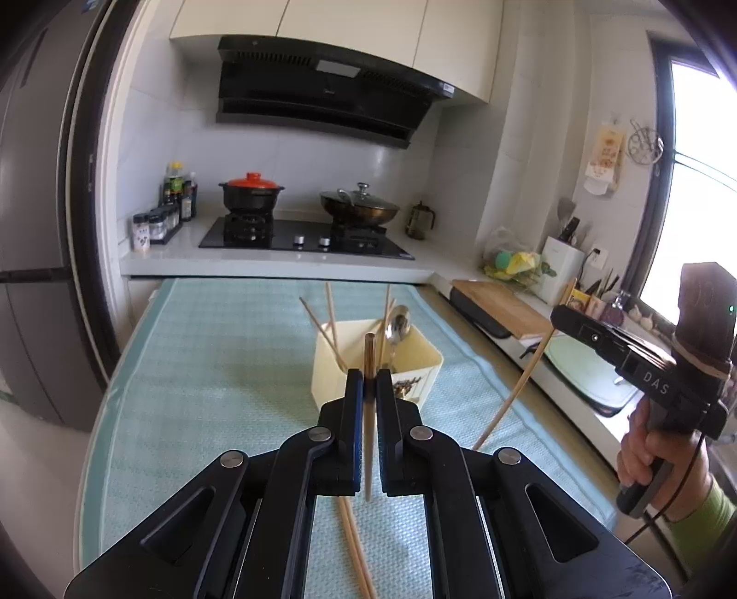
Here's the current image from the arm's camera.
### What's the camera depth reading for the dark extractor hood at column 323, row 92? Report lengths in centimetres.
88.9 centimeters

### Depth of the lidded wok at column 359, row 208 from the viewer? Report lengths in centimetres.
95.9 centimeters

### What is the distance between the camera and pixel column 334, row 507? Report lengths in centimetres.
28.3 centimeters

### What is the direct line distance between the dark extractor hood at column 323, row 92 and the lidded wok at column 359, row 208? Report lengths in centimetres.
53.1 centimeters

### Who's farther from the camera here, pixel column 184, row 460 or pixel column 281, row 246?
Pixel column 281, row 246

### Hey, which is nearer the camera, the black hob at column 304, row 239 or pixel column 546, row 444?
Pixel column 546, row 444

